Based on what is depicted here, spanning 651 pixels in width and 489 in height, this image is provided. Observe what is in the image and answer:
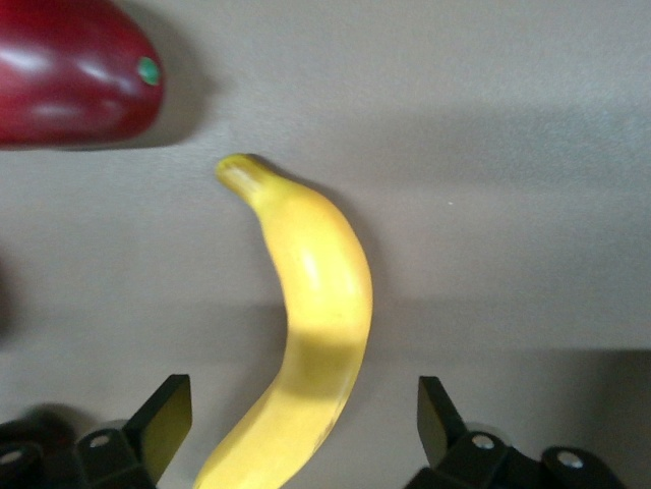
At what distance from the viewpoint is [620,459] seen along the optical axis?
0.691 feet

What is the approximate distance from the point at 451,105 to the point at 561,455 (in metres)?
0.14

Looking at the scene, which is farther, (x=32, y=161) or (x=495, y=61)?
(x=32, y=161)

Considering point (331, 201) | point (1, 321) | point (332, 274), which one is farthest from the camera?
point (1, 321)

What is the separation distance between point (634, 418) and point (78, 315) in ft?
0.99

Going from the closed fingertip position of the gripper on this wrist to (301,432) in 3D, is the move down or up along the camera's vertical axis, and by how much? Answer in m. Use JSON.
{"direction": "down", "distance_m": 0.020}

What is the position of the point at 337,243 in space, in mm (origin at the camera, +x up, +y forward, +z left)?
(2, 161, -3)

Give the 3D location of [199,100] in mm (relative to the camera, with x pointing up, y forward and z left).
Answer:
(69, 182, 60)

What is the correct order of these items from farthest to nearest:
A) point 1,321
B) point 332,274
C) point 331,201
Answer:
point 1,321, point 331,201, point 332,274

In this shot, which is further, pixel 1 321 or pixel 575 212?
pixel 1 321

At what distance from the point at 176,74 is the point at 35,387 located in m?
0.20

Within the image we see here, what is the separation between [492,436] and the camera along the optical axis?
106 millimetres

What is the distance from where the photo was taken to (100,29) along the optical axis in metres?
0.14

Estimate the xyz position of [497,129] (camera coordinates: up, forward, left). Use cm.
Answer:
(5.3, 17.3, -7.5)

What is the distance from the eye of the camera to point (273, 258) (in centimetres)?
17.0

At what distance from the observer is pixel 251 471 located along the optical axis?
0.621 ft

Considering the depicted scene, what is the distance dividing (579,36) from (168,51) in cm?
17.7

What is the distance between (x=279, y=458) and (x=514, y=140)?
181 mm

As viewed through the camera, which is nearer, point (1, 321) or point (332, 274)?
point (332, 274)

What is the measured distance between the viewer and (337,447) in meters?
0.23

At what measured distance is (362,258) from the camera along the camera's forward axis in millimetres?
169

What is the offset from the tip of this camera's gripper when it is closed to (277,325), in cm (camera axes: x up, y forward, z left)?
(2.2, 4.5, 1.7)

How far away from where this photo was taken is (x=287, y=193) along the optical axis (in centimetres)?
16.7

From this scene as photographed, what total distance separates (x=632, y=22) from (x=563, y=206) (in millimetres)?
76

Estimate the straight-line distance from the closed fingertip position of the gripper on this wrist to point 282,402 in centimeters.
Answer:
1.7

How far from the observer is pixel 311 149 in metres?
0.18

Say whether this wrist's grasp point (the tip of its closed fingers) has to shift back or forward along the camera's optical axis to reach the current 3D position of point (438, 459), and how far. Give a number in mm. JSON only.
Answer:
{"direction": "back", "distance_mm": 45}
